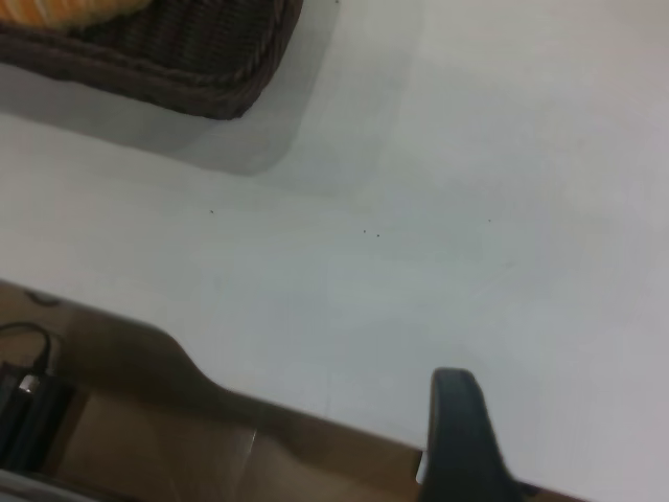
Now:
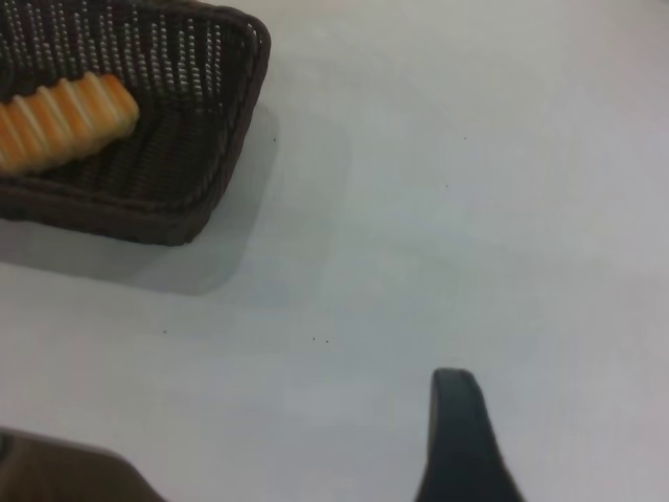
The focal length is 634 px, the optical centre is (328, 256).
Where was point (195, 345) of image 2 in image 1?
[242, 228]
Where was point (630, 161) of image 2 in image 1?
out of view
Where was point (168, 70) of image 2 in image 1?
out of view
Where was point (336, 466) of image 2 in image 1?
[376, 361]
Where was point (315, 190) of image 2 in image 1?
[378, 65]
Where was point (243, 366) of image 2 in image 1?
[289, 253]
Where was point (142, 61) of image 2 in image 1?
out of view
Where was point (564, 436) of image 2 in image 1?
[619, 352]
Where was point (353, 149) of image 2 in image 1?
[425, 17]
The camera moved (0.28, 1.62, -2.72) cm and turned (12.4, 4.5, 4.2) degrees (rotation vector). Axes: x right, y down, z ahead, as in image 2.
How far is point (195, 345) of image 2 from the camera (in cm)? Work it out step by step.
Same point in image 1: (242, 228)
Lens distortion: small
Without the rotation = (242, 228) rotated by (-12.4, -4.5, -4.2) degrees = (192, 375)
Shift in y = 375 - 345 = 30 px
Pixels from centre = 375 - 256 = 119 px
Depth = (focal length * move down - pixels from centre * move ahead) / shift = (634 * 1.62 - 119 * (-2.72)) / 30 = (1027.08 - (-323.68)) / 30 = 1350.76 / 30 = 45.0 cm
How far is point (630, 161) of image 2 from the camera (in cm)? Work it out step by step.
Same point in image 1: out of view, so can't triangulate
Depth ~ 56.3 cm
